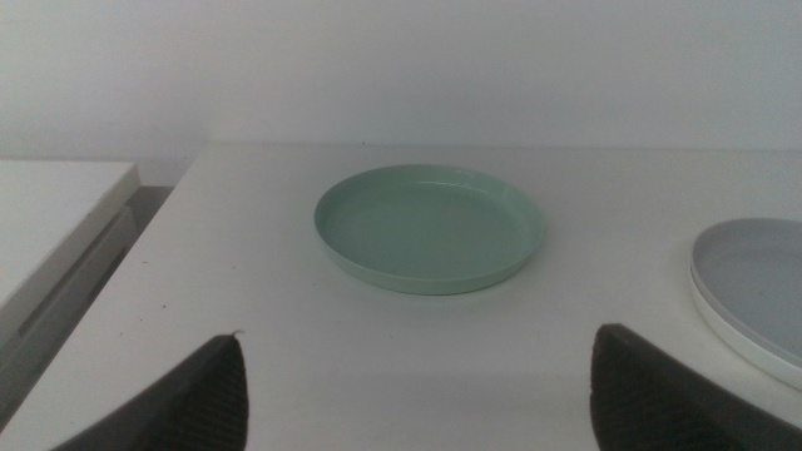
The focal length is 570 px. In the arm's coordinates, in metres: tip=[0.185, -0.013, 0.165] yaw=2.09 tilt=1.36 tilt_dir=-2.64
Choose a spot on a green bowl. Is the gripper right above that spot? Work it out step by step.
Green bowl: at (429, 228)
Spot straight below the gripper: below the picture
Gap right in the picture ≈ 0.032 m
Gap up in the picture ≈ 0.317 m
Picture right, in the arm's axes = (cos(yaw), sin(yaw)) = (cos(2.09), sin(2.09)) = (-0.496, 0.868)
Picture up, in the arm's axes = (-sin(yaw), cos(yaw)) = (-0.868, -0.496)
Move = gap right × picture right + gap up × picture up = 0.032 × (-0.496, 0.868) + 0.317 × (-0.868, -0.496) = (-0.291, -0.129) m
Goal = tip + move = (0.185, -0.013) + (-0.291, -0.129) = (-0.106, -0.142) m
Distance to move = √((-0.291)² + (-0.129)²) = 0.318 m
Lined up (within 0.02 m)? 0.318 ≥ 0.02, so no
